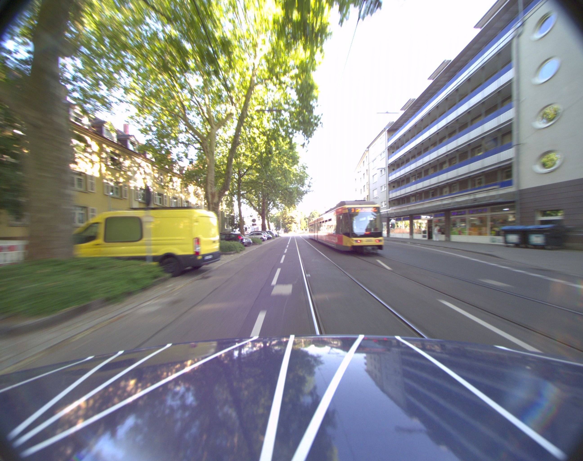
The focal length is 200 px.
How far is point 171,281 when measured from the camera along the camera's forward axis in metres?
7.14

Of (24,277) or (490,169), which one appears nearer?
(24,277)

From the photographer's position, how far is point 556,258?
31.4 feet

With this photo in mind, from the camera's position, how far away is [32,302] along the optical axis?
12.0 ft

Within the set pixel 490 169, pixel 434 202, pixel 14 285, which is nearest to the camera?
pixel 14 285

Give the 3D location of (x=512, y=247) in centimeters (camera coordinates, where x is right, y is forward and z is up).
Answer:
(1477, 1373, -100)

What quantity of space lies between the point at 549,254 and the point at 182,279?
1748 cm

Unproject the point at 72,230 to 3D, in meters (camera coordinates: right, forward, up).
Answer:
(-5.79, 5.38, 0.07)

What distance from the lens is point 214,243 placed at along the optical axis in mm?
8521

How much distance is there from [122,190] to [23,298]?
22.3 meters

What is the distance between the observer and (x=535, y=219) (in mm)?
13070

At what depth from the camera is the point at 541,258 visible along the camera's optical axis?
978 centimetres

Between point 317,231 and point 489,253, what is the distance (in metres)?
15.0

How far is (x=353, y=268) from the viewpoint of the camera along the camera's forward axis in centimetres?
841

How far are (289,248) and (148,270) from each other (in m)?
12.8

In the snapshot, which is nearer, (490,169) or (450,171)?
(490,169)

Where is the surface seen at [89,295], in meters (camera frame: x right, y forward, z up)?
(-4.34, 4.38, -1.34)

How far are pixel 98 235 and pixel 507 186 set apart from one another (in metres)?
23.9

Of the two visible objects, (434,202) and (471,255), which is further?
(434,202)

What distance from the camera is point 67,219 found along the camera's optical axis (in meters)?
5.16

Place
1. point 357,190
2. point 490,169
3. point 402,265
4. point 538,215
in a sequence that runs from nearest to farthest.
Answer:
point 402,265 < point 538,215 < point 490,169 < point 357,190

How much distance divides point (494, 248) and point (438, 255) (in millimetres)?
4986

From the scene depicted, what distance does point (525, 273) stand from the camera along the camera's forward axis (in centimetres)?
722
